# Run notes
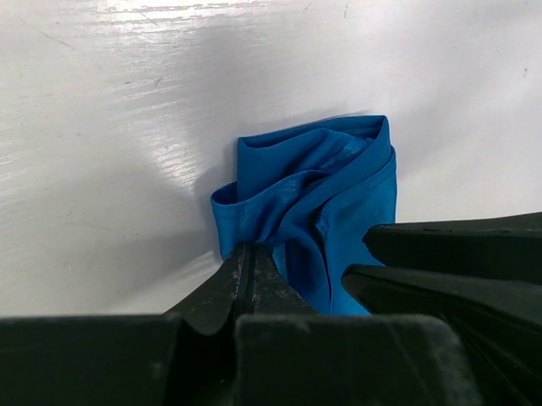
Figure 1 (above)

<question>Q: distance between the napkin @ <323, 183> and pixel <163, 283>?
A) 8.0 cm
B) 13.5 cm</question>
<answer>A) 8.0 cm</answer>
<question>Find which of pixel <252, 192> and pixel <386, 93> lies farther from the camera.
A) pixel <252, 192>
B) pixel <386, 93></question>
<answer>B) pixel <386, 93></answer>
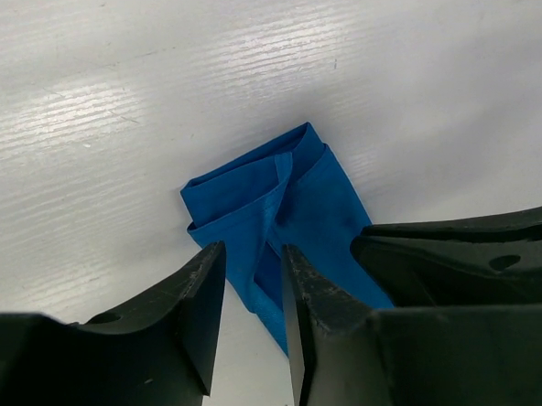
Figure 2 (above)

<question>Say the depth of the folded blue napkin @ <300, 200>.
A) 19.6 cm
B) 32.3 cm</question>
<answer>A) 19.6 cm</answer>
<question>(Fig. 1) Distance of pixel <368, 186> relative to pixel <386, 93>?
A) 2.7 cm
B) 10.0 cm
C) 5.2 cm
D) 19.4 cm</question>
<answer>C) 5.2 cm</answer>
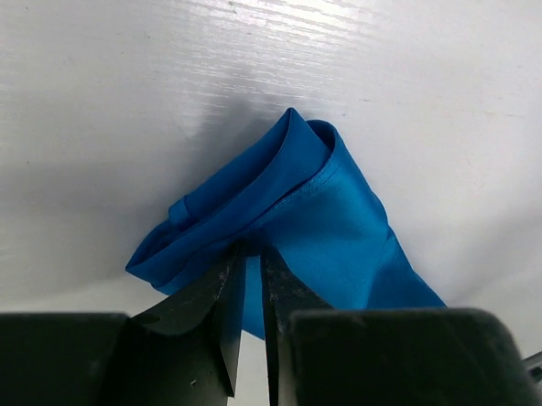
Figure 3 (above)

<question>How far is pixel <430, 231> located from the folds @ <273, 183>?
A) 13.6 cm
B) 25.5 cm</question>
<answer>A) 13.6 cm</answer>
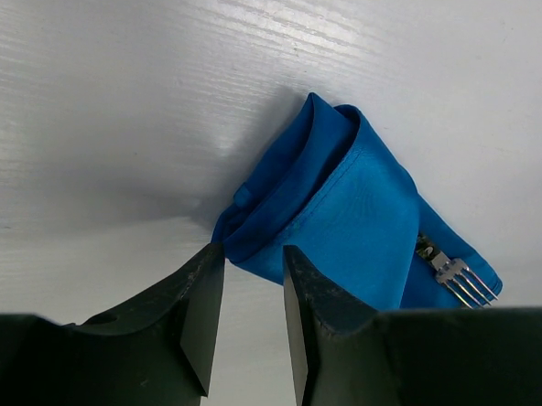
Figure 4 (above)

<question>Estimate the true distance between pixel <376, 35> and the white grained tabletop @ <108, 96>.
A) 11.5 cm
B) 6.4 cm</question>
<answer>A) 11.5 cm</answer>
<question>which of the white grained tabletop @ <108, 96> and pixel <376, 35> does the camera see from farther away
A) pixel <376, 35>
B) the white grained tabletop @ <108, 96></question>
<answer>A) pixel <376, 35></answer>
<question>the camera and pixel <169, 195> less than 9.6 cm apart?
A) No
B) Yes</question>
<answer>A) No</answer>
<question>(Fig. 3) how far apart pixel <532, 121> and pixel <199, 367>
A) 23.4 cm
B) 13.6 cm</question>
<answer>A) 23.4 cm</answer>
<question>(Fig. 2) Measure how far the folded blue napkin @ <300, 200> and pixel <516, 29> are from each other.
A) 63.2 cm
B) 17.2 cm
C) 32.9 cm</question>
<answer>B) 17.2 cm</answer>
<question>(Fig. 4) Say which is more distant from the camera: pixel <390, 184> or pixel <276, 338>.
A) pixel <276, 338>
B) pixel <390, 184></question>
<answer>A) pixel <276, 338></answer>
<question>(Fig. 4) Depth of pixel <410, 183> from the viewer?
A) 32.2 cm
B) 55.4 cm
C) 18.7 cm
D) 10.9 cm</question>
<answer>C) 18.7 cm</answer>
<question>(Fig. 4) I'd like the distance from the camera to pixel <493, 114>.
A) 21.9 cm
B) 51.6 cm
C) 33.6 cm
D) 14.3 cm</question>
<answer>A) 21.9 cm</answer>
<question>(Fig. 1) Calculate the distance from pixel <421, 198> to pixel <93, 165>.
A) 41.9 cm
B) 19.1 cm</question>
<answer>B) 19.1 cm</answer>
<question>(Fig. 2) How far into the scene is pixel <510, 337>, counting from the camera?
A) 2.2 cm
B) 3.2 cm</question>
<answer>B) 3.2 cm</answer>
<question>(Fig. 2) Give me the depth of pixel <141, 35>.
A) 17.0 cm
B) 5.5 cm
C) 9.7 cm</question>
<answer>A) 17.0 cm</answer>
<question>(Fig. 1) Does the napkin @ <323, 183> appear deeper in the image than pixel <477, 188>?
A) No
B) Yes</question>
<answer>A) No</answer>
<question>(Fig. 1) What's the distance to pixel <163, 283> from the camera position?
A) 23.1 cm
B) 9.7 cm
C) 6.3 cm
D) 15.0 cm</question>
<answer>D) 15.0 cm</answer>
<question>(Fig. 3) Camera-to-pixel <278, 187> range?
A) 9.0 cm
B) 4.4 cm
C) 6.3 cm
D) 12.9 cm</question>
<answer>D) 12.9 cm</answer>
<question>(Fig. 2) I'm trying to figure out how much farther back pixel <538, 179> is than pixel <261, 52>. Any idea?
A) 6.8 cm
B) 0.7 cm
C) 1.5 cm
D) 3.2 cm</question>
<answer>A) 6.8 cm</answer>
